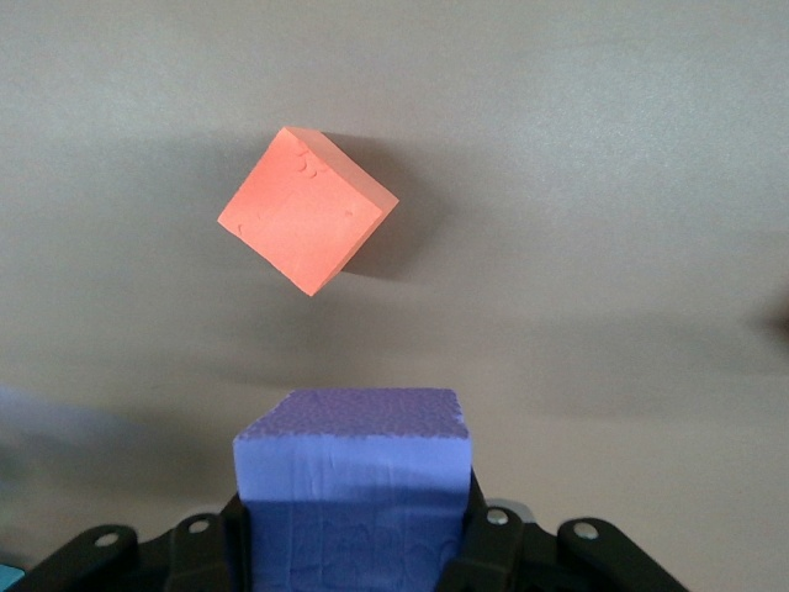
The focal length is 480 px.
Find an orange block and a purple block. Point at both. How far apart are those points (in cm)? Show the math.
Orange block: at (308, 206), depth ≈ 23.1 cm
Purple block: at (354, 475), depth ≈ 11.8 cm
Gap across the image ≈ 9.4 cm
Depth gap = 23.1 − 11.8 = 11.3 cm
Straight-line distance = √(gap across the image² + depth gap²) = √(9.4² + 11.3²) = 14.7 cm
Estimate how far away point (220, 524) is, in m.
0.112
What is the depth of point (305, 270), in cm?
24.2
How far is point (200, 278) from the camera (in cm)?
31.6
